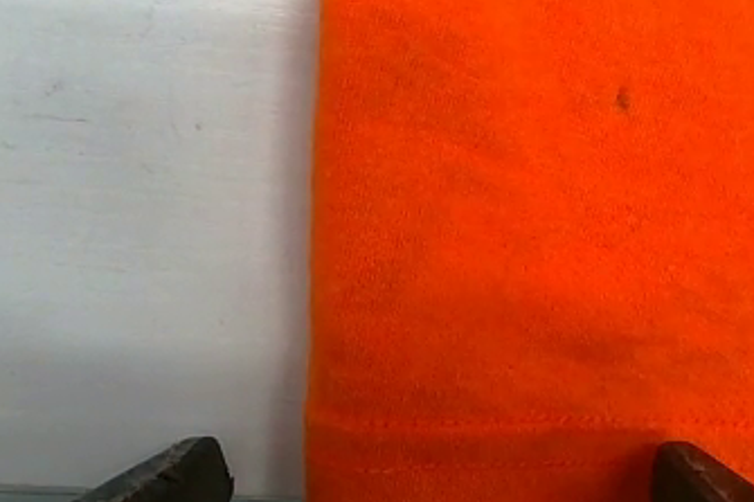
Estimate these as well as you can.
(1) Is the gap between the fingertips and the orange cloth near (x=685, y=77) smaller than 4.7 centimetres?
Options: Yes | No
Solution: No
